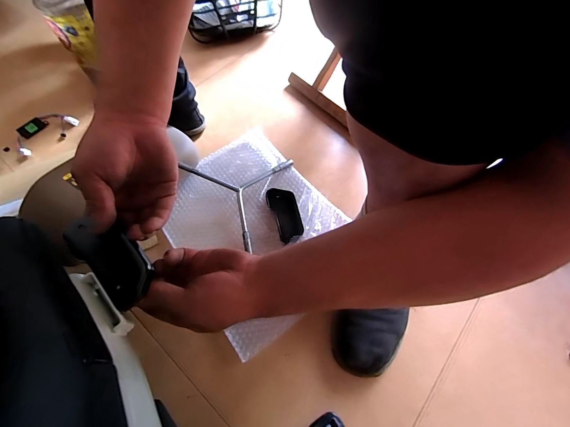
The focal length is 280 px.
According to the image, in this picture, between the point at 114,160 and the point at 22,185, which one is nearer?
the point at 114,160

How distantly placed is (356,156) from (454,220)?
446mm

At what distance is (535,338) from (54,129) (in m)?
1.07

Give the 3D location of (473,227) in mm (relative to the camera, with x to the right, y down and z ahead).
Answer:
(121, 9, 176)

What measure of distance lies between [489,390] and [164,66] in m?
0.61

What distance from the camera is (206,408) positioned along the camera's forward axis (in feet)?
1.31

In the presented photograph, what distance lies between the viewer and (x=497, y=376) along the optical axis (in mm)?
406

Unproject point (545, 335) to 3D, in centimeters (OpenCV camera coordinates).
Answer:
(39.4, 18.5, 41.6)

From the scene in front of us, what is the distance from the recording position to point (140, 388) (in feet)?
0.74

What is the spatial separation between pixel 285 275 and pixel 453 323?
33.7cm

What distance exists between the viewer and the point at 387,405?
0.39m

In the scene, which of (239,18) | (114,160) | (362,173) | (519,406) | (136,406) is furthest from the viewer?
(239,18)

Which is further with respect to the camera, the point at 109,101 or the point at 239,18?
the point at 239,18

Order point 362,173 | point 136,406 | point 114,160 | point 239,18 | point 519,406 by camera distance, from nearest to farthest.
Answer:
point 136,406 → point 114,160 → point 519,406 → point 362,173 → point 239,18

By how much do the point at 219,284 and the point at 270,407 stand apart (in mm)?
233

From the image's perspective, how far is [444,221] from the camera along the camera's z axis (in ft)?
0.62

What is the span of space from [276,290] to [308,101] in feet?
1.83

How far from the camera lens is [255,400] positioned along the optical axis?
39.5cm

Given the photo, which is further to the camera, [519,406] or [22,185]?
[22,185]

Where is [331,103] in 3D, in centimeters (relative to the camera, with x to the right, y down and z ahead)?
(11.1, -26.1, 65.4)

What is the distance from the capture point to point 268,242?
509 millimetres

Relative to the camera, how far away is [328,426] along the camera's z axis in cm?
36.9

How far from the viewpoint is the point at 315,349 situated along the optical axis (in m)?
0.42
